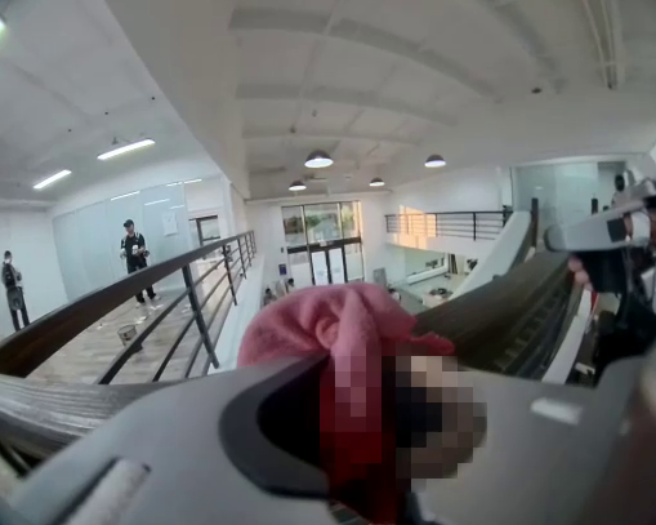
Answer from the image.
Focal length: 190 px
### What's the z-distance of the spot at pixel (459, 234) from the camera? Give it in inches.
203.8 in

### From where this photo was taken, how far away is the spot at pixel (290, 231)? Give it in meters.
7.624 m

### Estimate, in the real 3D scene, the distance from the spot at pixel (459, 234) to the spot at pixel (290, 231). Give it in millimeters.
6077 mm

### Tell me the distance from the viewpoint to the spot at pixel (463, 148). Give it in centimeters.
406.8 cm

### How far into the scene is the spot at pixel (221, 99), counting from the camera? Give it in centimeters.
192.6 cm

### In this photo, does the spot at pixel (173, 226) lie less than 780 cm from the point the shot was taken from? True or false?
true

